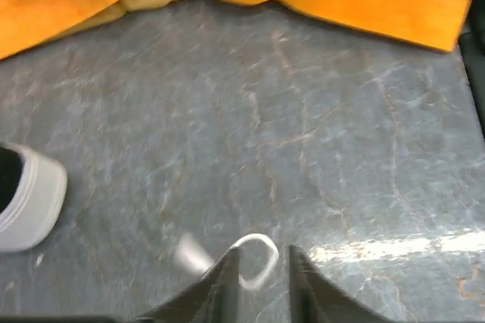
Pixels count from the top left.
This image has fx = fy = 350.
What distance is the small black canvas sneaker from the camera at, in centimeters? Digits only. 24
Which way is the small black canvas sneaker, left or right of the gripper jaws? left
